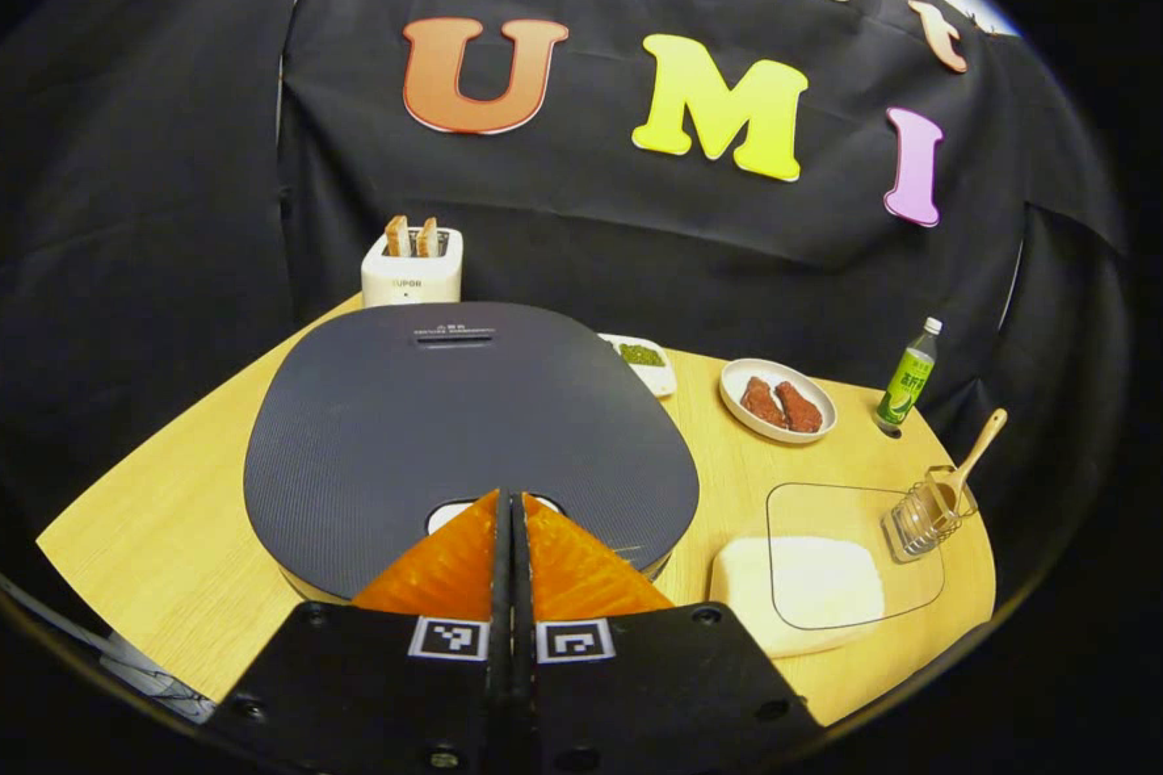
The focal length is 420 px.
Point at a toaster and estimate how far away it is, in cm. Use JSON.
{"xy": [411, 265], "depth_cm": 46.7}
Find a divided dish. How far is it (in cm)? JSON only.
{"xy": [642, 359], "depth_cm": 58.0}
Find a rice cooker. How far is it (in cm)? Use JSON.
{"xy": [465, 434], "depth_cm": 19.5}
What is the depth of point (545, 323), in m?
0.28
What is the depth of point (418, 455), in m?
0.18
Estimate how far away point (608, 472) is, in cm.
18.1
